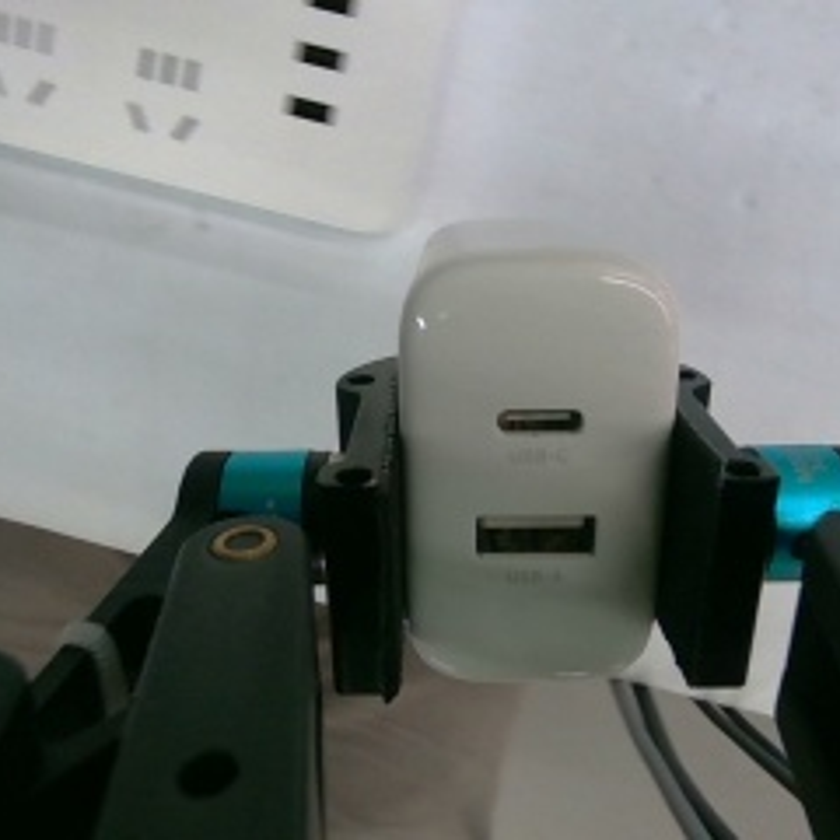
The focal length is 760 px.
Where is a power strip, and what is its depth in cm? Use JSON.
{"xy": [243, 99], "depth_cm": 20.7}
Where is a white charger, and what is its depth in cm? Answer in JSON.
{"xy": [540, 323], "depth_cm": 9.1}
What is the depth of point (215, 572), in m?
0.069
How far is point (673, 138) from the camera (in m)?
0.228
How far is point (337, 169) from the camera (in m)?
0.209
